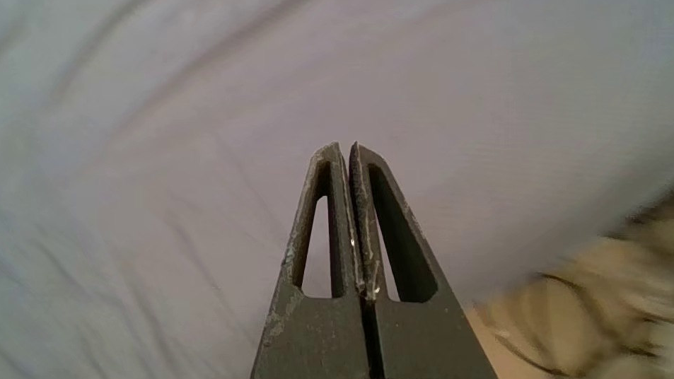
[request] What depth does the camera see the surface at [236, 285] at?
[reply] 40.8 cm from the camera.
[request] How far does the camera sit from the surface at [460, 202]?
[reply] 44.0 cm from the camera.
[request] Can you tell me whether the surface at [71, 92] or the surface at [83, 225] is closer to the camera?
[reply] The surface at [83, 225] is closer.
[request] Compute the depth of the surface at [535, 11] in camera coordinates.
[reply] Its depth is about 53.3 cm.
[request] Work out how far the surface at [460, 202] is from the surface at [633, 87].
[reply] Somewhere around 22.3 cm.
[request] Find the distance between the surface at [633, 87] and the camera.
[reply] It's about 47.9 cm away.
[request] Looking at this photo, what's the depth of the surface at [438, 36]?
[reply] Approximately 53.1 cm.
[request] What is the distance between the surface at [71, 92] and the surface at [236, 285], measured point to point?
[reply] About 31.6 cm, straight-line.
